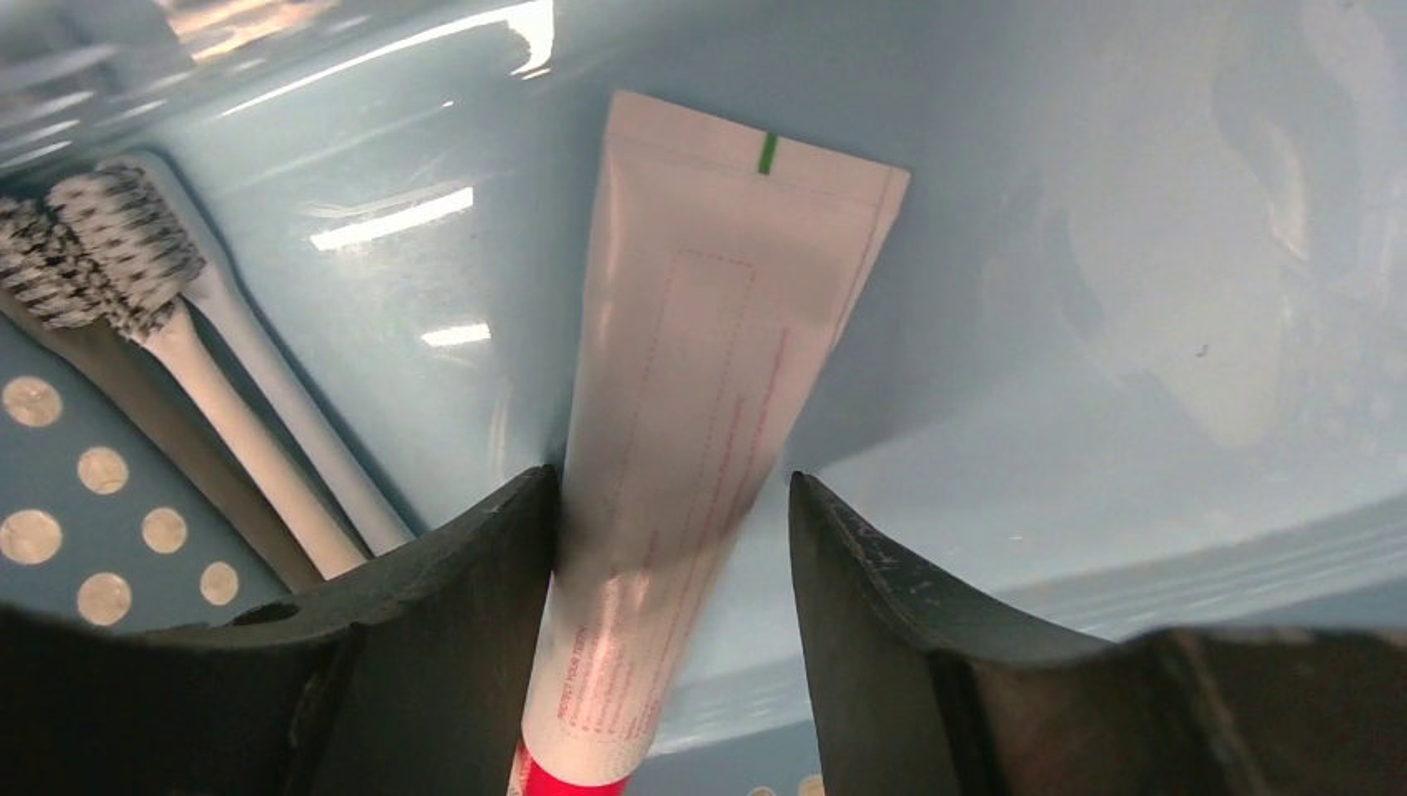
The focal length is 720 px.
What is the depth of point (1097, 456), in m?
0.155
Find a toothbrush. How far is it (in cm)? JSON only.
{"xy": [143, 256], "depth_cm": 10.6}
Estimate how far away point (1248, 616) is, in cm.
18.6
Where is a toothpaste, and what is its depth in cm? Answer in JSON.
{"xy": [745, 216], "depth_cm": 11.5}
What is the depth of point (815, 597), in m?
0.115
